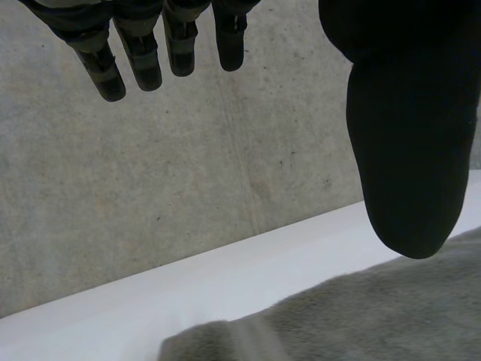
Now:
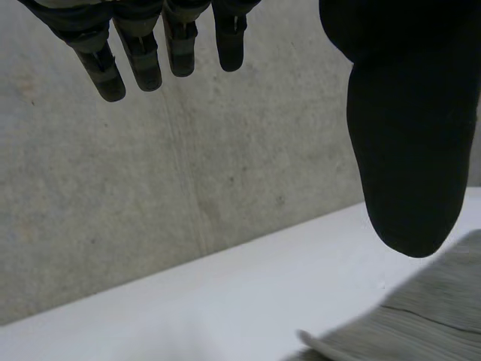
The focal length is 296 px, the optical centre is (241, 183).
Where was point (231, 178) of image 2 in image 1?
[281, 161]
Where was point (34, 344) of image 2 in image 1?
[120, 300]
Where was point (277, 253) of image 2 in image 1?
[329, 230]
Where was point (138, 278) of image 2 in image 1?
[198, 253]
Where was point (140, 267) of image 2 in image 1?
[199, 243]
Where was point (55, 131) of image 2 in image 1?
[125, 119]
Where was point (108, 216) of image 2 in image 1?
[171, 196]
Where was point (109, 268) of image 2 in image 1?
[172, 243]
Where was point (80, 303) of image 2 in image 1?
[149, 273]
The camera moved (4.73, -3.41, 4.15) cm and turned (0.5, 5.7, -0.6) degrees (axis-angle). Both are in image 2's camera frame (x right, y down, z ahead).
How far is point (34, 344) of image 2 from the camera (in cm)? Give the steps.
Same point in image 1: (120, 300)
Lens distortion: small
Without the rotation = (120, 300) rotated by (-0.5, -5.7, 0.6) degrees = (82, 307)
Parallax in x = 82 - 34 = 48 px
Pixels from centre = 82 - 241 = -159 px
Depth = (focal length * move right - pixels from centre * move ahead) / parallax = (296 * 4.73 - (-159) * 4.15) / 48 = (1400.08 - (-659.85)) / 48 = 2059.93 / 48 = 42.9 cm
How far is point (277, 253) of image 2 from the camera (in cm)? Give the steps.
Same point in image 1: (329, 230)
Lens distortion: small
Without the rotation = (329, 230) rotated by (-0.5, -5.7, 0.6) degrees = (297, 232)
Parallax in y = 232 - 253 = -21 px
Pixels from centre = 232 - 183 = 49 px
Depth = (focal length * move down - pixels from centre * move ahead) / parallax = (296 * (-3.41) - 49 * 4.15) / (-21) = (-1009.36 - 203.35) / (-21) = -1212.71 / (-21) = 57.7 cm
